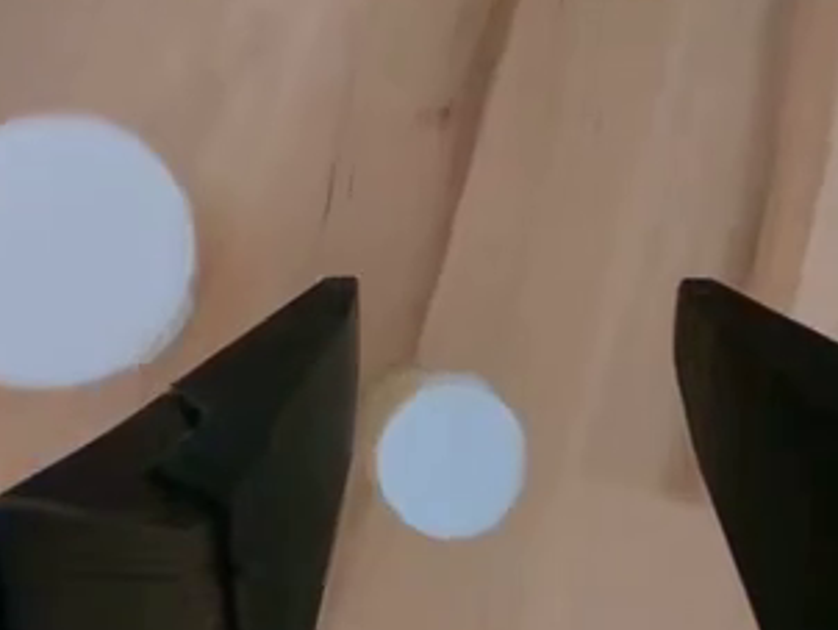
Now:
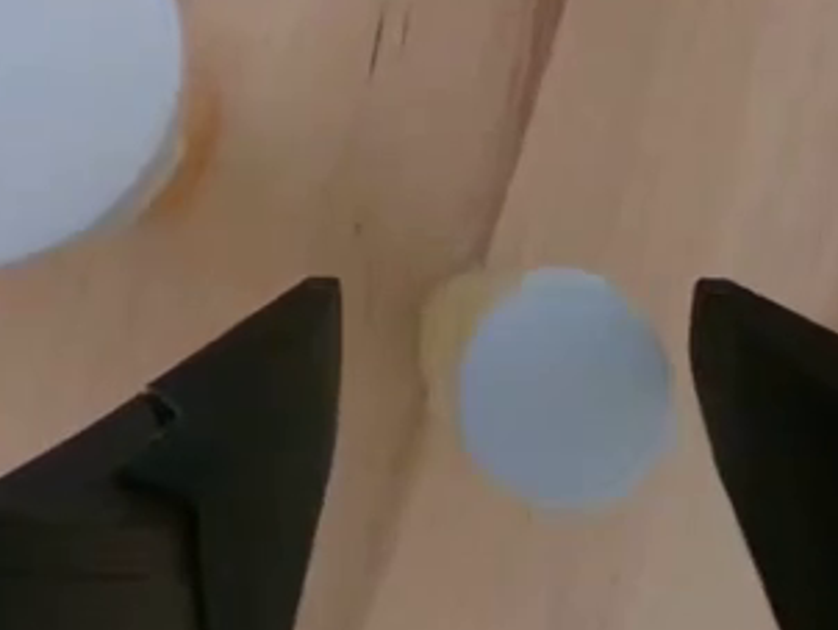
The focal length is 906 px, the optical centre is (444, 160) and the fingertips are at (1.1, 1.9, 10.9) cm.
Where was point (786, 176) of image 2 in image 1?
[646, 292]
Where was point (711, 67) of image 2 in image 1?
[585, 208]
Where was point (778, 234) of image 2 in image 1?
[644, 337]
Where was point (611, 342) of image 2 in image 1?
[485, 430]
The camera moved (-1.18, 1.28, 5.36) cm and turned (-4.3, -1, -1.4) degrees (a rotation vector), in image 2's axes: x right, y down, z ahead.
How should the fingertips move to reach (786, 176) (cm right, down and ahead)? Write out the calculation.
In image 1: (646, 292)
Lens distortion: small
Corrected for the turn = (646, 292) rotated by (4.3, 1, 1.4) degrees = (658, 229)
Shift in x = 658 - 786 = -128 px
Pixels from centre = 658 - 444 = 214 px
Depth = (focal length · move right - pixels from centre · move ahead) / shift = (906 · (-1.18) - 214 · 5.36) / (-128) = (-1069.08 - 1147.04) / (-128) = -2216.12 / (-128) = 17.3 cm
Right of the camera = (x - centre x) · depth / focal length = (786 - 444) · 17.3 / 906 = 6.5 cm
Down from the camera = (y - centre y) · depth / focal length = (176 - 160) · 17.3 / 906 = 0.3 cm
Offset = (right, down, depth) - fingertips = (6.5, 0.3, 17.3) - (1.1, 1.9, 10.9) = (5.4, -1.6, 6.4) cm
Would the fingertips close on that exact spot? no
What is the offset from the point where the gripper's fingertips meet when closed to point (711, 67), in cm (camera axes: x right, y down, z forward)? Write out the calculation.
In image 1: (585, 208)
Lens distortion: small
Corrected for the turn = (585, 208) rotated by (4.3, 1, 1.4) degrees = (601, 144)
Shift in x = 601 - 711 = -110 px
Pixels from centre = 601 - 444 = 157 px
Depth = (focal length · move right - pixels from centre · move ahead) / shift = (906 · (-1.18) - 157 · 5.36) / (-110) = (-1069.08 - 841.52) / (-110) = -1910.6 / (-110) = 17.4 cm
Right of the camera = (x - centre x) · depth / focal length = (711 - 444) · 17.4 / 906 = 5.1 cm
Down from the camera = (y - centre y) · depth / focal length = (67 - 160) · 17.4 / 906 = -1.8 cm
Offset = (right, down, depth) - fingertips = (5.1, -1.8, 17.4) - (1.1, 1.9, 10.9) = (4.0, -3.7, 6.5) cm
Would the fingertips close on that exact spot? no
